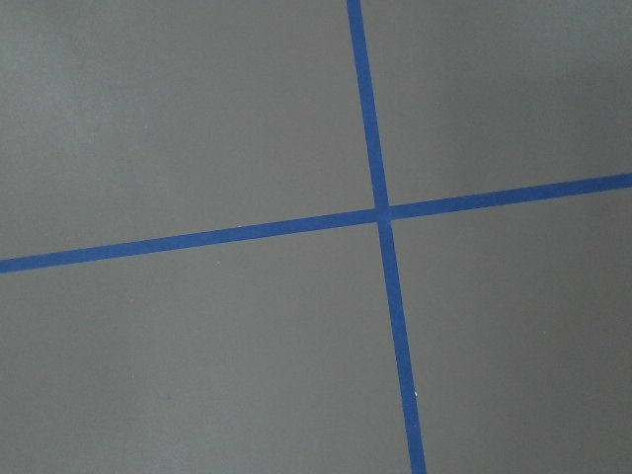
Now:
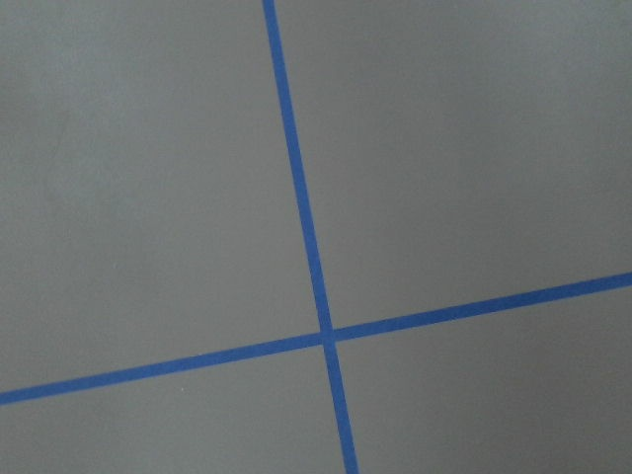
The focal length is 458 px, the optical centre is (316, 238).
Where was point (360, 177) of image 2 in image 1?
[432, 38]
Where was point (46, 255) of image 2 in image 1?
[74, 110]
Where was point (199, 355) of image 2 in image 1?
[240, 226]
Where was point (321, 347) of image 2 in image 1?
[375, 224]
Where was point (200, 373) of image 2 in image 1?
[240, 246]
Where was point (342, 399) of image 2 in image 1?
[394, 281]
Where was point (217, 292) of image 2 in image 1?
[263, 159]
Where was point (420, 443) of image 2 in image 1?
[477, 333]
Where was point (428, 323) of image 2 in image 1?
[496, 204]
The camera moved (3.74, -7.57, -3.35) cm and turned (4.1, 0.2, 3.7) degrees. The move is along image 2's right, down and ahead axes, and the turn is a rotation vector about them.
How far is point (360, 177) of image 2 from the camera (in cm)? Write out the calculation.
In image 1: (432, 38)
Lens distortion: small
With the camera's turn undone = (432, 38) rotated by (-4.1, -0.2, -3.7) degrees = (415, 69)
Parallax in y = 69 − 177 = -108 px
Pixels from centre = 69 − 238 = -169 px
Depth = (focal length × move down − pixels from centre × move ahead) / parallax = (458 × (-7.57) − (-169) × (-3.35)) / (-108) = (-3467.06 − 566.15) / (-108) = -4033.21 / (-108) = 37.3 cm
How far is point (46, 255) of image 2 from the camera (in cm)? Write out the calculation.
In image 1: (74, 110)
Lens distortion: small
With the camera's turn undone = (74, 110) rotated by (-4.1, -0.2, -3.7) degrees = (69, 160)
Parallax in y = 160 − 255 = -95 px
Pixels from centre = 160 − 238 = -78 px
Depth = (focal length × move down − pixels from centre × move ahead) / parallax = (458 × (-7.57) − (-78) × (-3.35)) / (-95) = (-3467.06 − 261.3) / (-95) = -3728.36 / (-95) = 39.2 cm
